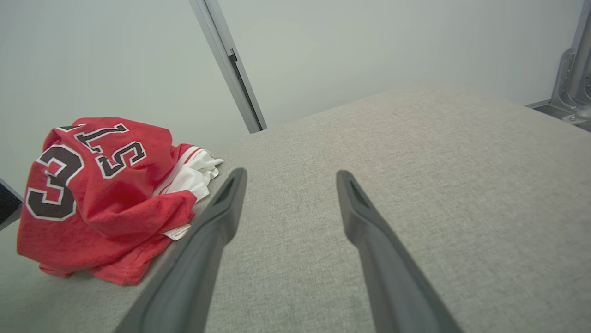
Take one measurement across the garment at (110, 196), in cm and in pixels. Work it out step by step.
Actual span ≈ 17.9 cm
Opposite edges: (70, 274), (148, 125)
Span in pixels = √((148 - 70)² + (274 - 125)²) = 168 px
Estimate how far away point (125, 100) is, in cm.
68.7
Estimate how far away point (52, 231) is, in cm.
20.7
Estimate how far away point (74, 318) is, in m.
0.198
